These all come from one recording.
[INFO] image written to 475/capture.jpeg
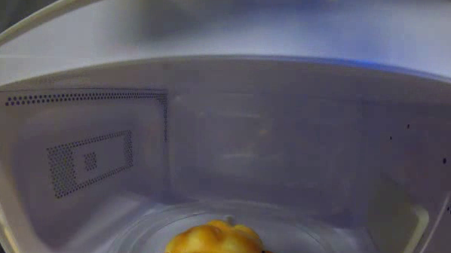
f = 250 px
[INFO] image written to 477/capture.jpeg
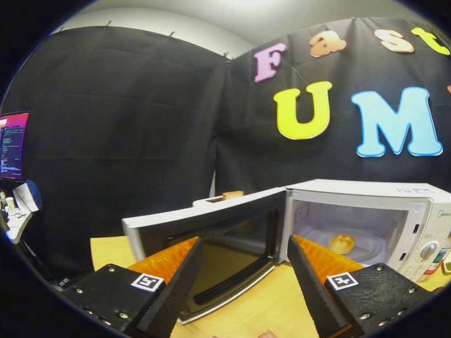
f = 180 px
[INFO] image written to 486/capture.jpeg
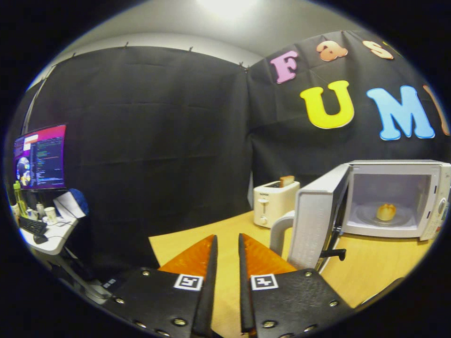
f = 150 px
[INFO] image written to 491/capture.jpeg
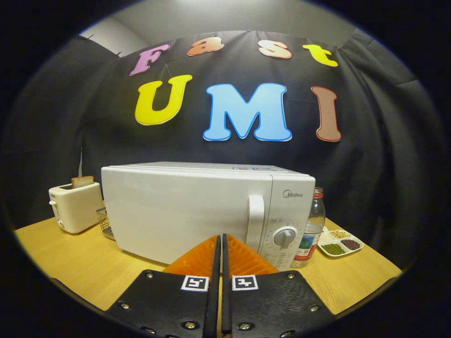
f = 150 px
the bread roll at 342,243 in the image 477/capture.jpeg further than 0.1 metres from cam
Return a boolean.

True

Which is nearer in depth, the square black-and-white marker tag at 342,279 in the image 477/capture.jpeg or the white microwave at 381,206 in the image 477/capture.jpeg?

The square black-and-white marker tag.

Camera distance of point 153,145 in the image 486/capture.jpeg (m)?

Its depth is about 0.797 metres.

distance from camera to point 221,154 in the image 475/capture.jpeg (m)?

0.341 metres from the camera.

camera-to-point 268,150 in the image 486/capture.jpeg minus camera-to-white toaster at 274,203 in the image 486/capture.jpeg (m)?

Point 268,150 in the image 486/capture.jpeg is farther by 0.510 metres.

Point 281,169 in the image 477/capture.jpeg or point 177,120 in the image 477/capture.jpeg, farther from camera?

Point 177,120 in the image 477/capture.jpeg is deeper.

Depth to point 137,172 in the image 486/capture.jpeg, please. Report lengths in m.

The depth is 0.751 metres.

